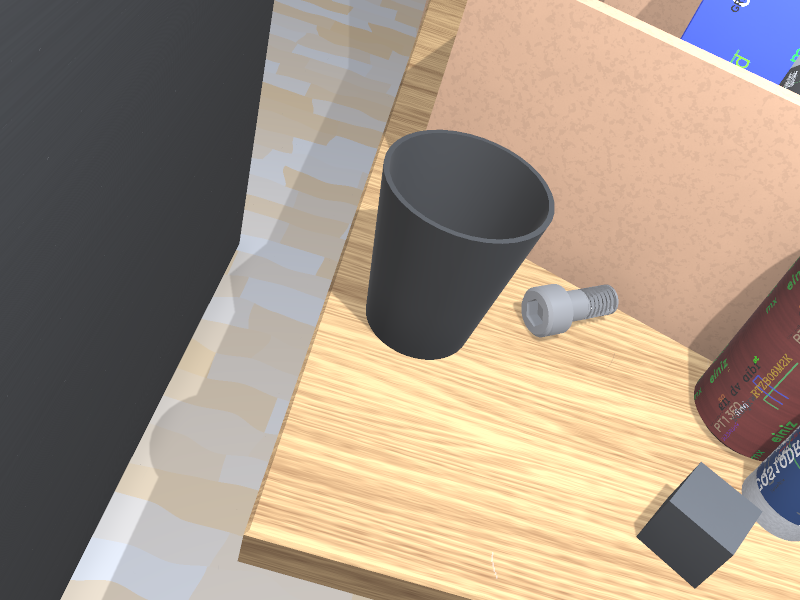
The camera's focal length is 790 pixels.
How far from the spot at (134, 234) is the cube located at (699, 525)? Around 630 mm.
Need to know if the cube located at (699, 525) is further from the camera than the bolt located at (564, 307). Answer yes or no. no
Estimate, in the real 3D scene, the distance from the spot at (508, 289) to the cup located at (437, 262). approx 137 mm
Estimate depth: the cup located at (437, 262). Roughly 387 mm from the viewpoint.
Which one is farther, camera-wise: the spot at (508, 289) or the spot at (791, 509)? The spot at (508, 289), I'd say.
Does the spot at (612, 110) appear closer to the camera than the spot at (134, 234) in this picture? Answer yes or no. yes
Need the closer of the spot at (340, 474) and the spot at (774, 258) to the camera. The spot at (340, 474), by the look of it.
